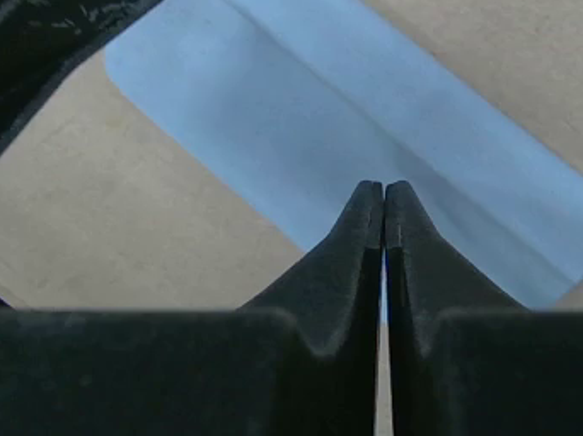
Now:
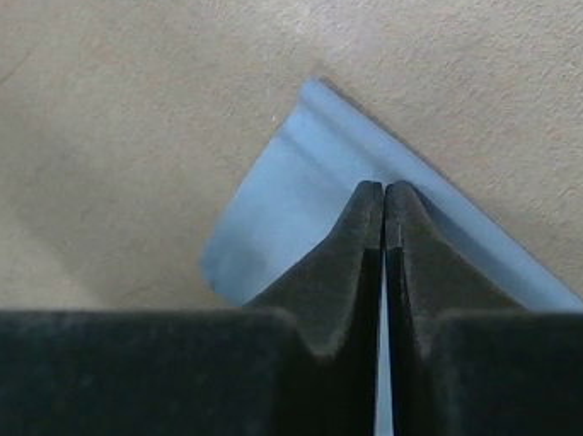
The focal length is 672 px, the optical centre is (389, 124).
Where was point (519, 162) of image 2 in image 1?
out of view
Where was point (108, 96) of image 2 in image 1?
out of view
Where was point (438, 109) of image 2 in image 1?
out of view
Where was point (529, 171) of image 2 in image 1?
out of view
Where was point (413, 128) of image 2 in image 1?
out of view
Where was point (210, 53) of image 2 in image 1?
out of view
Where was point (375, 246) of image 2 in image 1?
on the gripper
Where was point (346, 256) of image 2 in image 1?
on the gripper
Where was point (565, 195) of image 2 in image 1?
out of view
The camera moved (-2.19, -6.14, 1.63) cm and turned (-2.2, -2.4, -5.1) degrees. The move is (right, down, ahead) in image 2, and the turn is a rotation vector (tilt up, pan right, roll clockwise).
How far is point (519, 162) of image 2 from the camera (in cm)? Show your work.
Same point in image 1: out of view, so can't triangulate
Depth ≈ 14.2 cm
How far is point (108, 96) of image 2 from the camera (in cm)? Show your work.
Same point in image 1: out of view, so can't triangulate
Depth ≈ 17.8 cm
